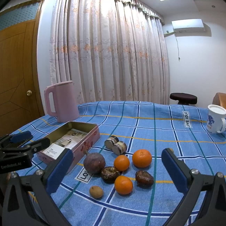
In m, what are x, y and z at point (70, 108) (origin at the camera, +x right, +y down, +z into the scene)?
(-0.230, -0.025, 0.550)

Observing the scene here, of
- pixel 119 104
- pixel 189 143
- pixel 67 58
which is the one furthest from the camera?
pixel 67 58

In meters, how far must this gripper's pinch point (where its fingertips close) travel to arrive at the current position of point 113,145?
0.158

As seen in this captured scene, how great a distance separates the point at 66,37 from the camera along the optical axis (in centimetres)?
91.7

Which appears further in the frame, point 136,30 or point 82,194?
point 136,30

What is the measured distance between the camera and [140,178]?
166 millimetres

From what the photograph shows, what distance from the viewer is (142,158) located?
0.710 feet

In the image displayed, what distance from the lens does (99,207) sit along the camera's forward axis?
0.132 metres

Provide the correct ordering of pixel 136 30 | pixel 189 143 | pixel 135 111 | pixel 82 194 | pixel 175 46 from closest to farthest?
1. pixel 82 194
2. pixel 189 143
3. pixel 135 111
4. pixel 136 30
5. pixel 175 46

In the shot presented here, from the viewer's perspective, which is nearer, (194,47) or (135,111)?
(135,111)

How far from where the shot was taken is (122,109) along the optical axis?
54.2 centimetres

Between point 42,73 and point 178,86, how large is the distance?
2720 millimetres

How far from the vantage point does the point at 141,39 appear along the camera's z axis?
5.049 feet

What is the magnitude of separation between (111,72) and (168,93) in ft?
5.600

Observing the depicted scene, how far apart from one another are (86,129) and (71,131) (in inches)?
3.04

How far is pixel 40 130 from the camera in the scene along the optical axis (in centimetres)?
44.8

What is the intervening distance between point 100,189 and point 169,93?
2776 millimetres

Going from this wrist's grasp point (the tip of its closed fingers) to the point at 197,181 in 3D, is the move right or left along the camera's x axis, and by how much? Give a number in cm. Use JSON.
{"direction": "right", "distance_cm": 5.5}

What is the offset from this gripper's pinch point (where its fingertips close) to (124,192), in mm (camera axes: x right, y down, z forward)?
(14, 96, 23)

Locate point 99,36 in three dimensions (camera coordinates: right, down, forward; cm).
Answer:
(-19.6, -106.0, 118.0)

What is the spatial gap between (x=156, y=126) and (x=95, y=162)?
0.296 m

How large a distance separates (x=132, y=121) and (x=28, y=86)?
1159mm

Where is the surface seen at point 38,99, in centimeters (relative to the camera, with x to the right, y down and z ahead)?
(-84.9, -16.2, 99.6)

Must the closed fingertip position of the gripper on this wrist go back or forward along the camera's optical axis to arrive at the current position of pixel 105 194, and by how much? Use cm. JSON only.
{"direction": "forward", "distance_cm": 3.6}

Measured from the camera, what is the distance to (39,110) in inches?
40.26

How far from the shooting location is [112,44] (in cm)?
129.8

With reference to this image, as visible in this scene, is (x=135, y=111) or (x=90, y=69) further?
(x=90, y=69)
